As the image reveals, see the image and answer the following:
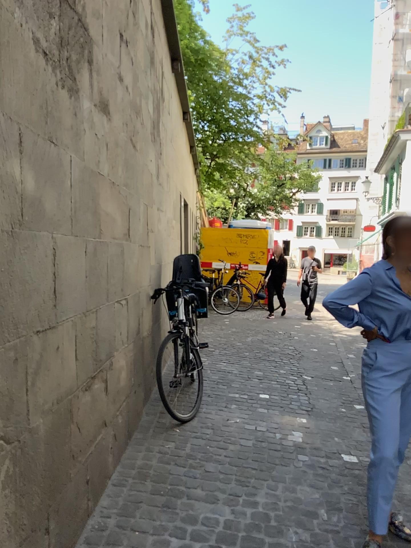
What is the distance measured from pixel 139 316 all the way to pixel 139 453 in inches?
43.2

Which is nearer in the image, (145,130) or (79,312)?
(79,312)

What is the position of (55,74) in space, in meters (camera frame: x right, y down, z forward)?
(-0.60, -0.78, 1.80)

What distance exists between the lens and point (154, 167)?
448 cm

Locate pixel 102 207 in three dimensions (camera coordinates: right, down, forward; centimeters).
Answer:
(-56, -35, 246)

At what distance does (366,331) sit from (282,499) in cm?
106

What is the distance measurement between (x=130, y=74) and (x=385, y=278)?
88.4 inches

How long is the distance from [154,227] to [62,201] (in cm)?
260

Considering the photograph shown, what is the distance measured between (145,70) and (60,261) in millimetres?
2677

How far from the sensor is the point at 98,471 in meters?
2.38

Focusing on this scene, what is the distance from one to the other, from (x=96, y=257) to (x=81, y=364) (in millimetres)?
557

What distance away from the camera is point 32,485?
159cm

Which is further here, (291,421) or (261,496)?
(291,421)

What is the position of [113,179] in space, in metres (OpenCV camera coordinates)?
(-0.55, -0.55, 2.69)

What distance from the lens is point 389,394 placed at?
212cm

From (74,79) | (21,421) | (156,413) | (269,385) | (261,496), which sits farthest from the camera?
(269,385)

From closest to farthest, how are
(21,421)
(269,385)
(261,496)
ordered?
(21,421)
(261,496)
(269,385)

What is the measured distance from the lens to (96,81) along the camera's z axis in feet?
7.76

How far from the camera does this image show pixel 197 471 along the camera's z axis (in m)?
2.73

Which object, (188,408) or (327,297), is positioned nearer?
(327,297)

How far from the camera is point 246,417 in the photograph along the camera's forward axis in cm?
373

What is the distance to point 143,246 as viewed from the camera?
3.76 metres

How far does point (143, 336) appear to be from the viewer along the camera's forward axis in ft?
12.9
